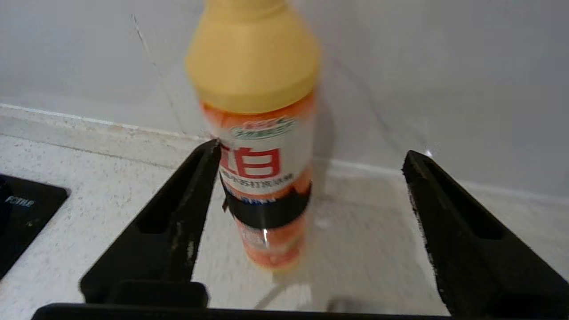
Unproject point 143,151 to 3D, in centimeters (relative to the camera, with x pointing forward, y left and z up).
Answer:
(33.5, 16.6, 1.4)

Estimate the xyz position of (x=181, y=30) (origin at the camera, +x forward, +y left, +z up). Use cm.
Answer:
(24.7, 9.0, 11.4)

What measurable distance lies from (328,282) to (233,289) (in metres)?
0.084

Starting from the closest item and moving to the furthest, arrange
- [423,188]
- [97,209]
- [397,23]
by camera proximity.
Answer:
[423,188] < [397,23] < [97,209]

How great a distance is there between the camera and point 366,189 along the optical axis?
0.307m

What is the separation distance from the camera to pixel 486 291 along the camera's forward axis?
73 millimetres

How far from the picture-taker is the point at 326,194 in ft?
1.008

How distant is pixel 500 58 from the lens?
200 millimetres

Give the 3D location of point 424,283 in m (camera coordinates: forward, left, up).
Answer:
(0.251, -0.121, -0.105)

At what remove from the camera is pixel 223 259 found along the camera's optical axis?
0.270 metres

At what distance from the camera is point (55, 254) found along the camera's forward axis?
10.83 inches

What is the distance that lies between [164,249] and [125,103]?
29.5cm

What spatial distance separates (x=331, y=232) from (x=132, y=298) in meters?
0.239

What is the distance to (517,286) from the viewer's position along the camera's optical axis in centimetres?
6.7

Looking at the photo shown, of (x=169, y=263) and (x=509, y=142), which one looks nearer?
(x=169, y=263)

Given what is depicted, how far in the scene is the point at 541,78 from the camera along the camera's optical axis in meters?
0.203

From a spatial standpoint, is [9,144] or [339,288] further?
[9,144]

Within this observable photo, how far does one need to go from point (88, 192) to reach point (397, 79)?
1.096 feet

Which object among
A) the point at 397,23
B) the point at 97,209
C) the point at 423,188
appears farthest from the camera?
the point at 97,209

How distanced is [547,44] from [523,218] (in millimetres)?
170

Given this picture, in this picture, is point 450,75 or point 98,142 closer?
point 450,75

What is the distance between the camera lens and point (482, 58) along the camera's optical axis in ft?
0.666

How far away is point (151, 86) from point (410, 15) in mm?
244
